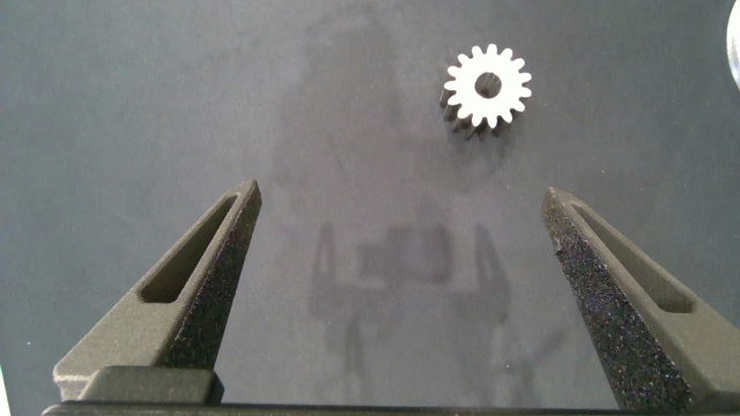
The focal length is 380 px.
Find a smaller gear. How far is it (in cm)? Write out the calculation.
Pixel: (481, 109)
Endpoints: (459, 66), (512, 119)
Apparent size = √((512 − 459)² + (119 − 66)²) = 75 px
True size ≈ 4.5 cm
Distance from the camera = focal length × true size / apparent size = 380 × 4.5 / 75 = 22.8 cm
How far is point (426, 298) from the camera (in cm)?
25.1
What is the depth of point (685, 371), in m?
0.066
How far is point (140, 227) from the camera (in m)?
0.268
